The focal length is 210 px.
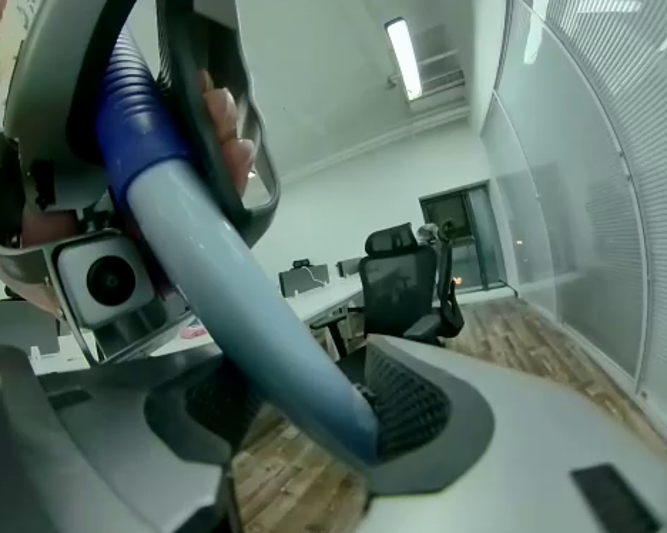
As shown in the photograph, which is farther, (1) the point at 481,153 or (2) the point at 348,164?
(2) the point at 348,164

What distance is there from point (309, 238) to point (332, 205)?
86.9 centimetres

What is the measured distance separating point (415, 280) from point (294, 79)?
321.7 cm

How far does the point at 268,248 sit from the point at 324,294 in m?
3.47

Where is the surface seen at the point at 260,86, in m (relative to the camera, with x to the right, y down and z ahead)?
(-1.051, -2.622, 2.394)

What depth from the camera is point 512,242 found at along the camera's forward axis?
282.2 cm

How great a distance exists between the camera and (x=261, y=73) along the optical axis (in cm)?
219.0

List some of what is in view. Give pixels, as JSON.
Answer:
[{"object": "pale blue shaft", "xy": [240, 294]}]

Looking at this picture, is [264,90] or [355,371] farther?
[264,90]

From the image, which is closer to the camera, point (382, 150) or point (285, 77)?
point (285, 77)

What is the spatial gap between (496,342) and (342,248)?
305.1 centimetres

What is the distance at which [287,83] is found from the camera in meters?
2.47

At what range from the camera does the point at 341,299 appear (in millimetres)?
1716

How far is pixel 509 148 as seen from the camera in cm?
196.5

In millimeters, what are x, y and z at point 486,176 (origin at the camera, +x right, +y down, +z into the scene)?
(2620, -1432, 3059)

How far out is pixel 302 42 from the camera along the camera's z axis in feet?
6.16

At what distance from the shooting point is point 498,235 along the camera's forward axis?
3.40 metres

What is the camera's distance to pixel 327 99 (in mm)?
2910
